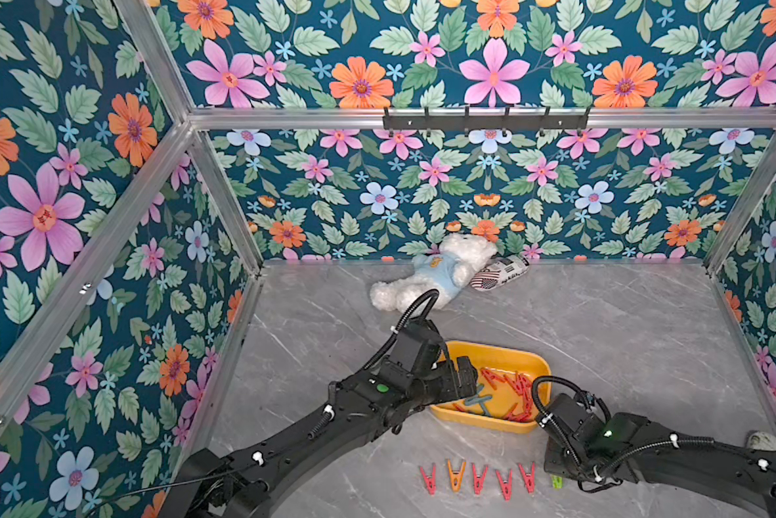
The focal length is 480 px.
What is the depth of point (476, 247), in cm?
113.0
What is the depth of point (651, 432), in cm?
60.7
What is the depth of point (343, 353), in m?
1.06
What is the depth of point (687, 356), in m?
1.05
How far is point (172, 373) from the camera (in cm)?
94.5
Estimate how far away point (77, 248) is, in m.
0.71
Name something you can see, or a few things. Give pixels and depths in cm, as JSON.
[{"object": "orange clothespin", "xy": [455, 476], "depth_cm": 87.4}, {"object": "black hook rail", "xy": [467, 122], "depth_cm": 93.9}, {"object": "small printed pouch", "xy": [497, 272], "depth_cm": 116.2}]
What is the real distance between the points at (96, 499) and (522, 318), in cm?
84.7
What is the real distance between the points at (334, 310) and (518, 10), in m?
0.72
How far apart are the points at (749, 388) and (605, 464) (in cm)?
57.1
